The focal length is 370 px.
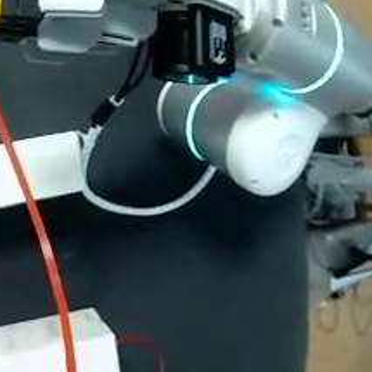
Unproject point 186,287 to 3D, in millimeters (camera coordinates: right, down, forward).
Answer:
(2, 147, 522)

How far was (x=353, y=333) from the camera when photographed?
72.13 inches

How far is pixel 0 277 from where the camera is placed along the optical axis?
1.342ft

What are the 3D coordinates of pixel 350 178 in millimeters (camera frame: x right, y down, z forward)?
(646, -63, 1341)

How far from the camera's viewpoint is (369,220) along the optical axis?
1460 mm

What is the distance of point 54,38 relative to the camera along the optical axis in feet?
0.571

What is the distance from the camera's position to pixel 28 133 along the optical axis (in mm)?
438

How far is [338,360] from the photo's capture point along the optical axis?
1.778 m

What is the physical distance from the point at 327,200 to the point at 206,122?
1200 mm

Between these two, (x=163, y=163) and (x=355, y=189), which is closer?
(x=163, y=163)

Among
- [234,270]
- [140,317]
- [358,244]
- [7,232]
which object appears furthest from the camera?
[358,244]

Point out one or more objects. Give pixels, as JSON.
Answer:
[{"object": "red tape", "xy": [21, 186]}]

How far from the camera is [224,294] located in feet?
1.808

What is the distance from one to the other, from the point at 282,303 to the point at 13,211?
1.509 ft

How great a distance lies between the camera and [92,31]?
17.9 centimetres

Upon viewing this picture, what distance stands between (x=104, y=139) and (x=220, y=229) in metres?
0.214

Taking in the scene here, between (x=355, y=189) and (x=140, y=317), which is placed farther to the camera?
(x=355, y=189)

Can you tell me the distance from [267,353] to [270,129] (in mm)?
430
